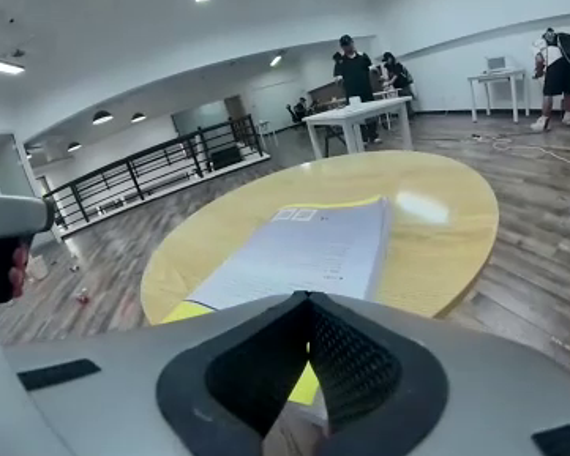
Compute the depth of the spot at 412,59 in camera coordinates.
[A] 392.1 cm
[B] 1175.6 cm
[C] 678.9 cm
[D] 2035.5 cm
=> [A] 392.1 cm
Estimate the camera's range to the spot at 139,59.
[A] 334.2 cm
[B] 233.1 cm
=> [A] 334.2 cm
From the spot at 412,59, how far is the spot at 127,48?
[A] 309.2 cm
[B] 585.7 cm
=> [B] 585.7 cm
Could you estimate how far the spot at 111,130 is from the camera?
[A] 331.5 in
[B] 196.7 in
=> [B] 196.7 in
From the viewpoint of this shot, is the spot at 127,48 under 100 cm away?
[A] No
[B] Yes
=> [A] No
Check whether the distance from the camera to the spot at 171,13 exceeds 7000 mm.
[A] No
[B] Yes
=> [A] No
